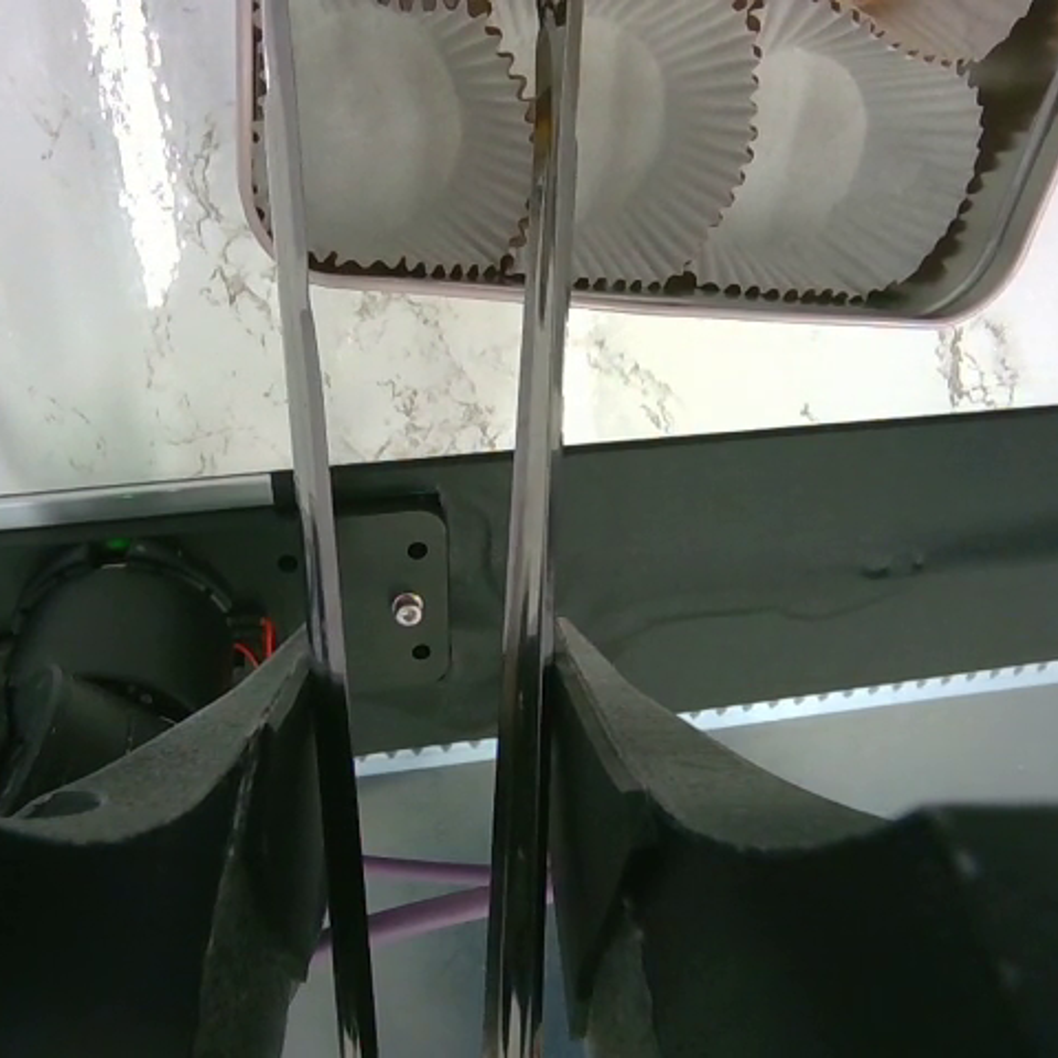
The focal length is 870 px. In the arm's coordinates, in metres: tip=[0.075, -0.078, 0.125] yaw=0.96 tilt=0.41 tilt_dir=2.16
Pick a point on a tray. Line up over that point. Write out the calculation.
Tray: at (1039, 78)
Where the gripper would land: (371, 399)
Gap right in the picture: about 0.154 m
Gap up in the picture: about 0.085 m
Picture right, in the arm's axes = (cos(yaw), sin(yaw)) = (cos(0.96), sin(0.96)) = (0.574, 0.819)
Picture up, in the arm's axes = (-sin(yaw), cos(yaw)) = (-0.819, 0.574)
Move = gap right * picture right + gap up * picture up = 0.154 * (0.574, 0.819) + 0.085 * (-0.819, 0.574) = (0.019, 0.175) m
Goal = tip + move = (0.075, -0.078) + (0.019, 0.175) = (0.094, 0.097) m
Length of the move = sqrt(0.019^2 + 0.175^2) = 0.176 m
Lined up before the move (within 0.02 m)? 0.176 >= 0.02, so no
